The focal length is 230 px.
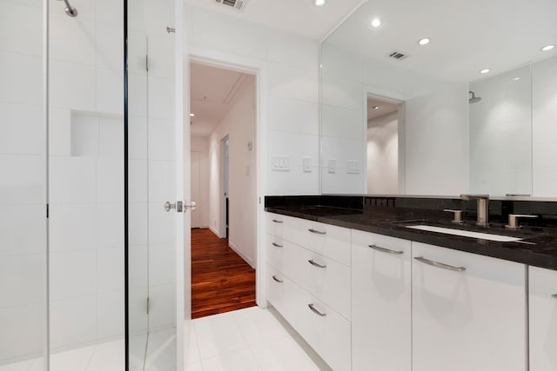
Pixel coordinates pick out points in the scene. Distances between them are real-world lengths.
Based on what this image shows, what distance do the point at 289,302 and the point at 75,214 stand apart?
4.82 ft

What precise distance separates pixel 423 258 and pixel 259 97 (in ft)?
5.76

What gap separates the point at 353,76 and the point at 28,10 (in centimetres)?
208

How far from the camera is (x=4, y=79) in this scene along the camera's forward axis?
3.70 ft

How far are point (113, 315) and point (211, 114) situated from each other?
3747 millimetres

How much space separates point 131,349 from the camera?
877mm

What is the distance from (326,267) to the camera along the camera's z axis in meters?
1.26

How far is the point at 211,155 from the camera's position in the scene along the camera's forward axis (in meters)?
6.11

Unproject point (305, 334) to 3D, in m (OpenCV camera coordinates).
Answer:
(0.16, 0.91, 1.43)

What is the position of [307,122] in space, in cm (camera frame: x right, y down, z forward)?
(28, -60, 226)

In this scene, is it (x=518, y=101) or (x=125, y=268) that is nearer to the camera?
(x=125, y=268)

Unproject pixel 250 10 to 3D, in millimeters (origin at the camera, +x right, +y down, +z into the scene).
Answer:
(-229, -1417, 1902)

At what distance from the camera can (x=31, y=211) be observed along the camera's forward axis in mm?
1160

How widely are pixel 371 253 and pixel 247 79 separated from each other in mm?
2742

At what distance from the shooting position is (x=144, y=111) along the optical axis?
1.22 meters

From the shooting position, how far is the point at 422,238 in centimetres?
77

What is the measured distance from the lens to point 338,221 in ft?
3.79

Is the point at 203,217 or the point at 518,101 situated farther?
the point at 203,217

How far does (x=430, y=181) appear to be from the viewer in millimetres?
1410

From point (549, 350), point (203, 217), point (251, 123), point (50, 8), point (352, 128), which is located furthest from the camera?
point (203, 217)

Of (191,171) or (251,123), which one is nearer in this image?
(251,123)

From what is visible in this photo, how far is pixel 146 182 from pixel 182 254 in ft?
1.53

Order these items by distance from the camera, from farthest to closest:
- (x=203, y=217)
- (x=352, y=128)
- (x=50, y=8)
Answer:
(x=203, y=217), (x=352, y=128), (x=50, y=8)
